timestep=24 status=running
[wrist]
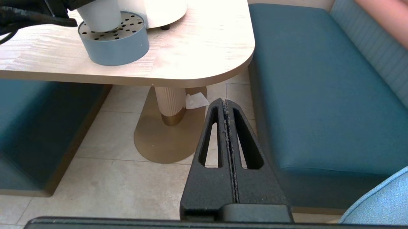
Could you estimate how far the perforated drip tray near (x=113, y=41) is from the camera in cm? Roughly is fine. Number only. 34
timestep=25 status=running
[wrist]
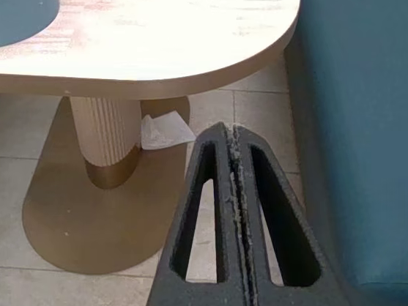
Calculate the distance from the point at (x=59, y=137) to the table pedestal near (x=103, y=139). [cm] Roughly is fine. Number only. 30
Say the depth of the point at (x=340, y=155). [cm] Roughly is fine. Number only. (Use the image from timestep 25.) 74
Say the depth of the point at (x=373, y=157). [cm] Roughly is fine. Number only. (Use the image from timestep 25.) 72
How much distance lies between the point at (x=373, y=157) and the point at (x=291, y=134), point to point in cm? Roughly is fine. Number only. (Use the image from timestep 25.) 69
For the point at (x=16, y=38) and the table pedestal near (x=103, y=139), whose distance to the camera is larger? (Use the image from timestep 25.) table pedestal near (x=103, y=139)
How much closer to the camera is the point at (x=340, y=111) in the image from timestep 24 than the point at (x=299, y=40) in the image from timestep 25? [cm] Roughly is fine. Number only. 32
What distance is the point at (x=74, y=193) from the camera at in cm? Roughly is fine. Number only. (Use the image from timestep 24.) 95
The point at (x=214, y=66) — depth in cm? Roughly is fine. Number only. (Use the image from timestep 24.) 37
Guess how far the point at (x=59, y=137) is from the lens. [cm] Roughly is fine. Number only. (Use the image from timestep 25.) 132
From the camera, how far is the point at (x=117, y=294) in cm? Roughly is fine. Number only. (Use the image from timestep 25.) 102
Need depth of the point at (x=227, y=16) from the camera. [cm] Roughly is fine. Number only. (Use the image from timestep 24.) 51
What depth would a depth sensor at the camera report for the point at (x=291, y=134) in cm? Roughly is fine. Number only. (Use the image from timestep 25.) 140
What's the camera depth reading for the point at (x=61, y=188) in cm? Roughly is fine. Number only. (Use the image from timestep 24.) 96
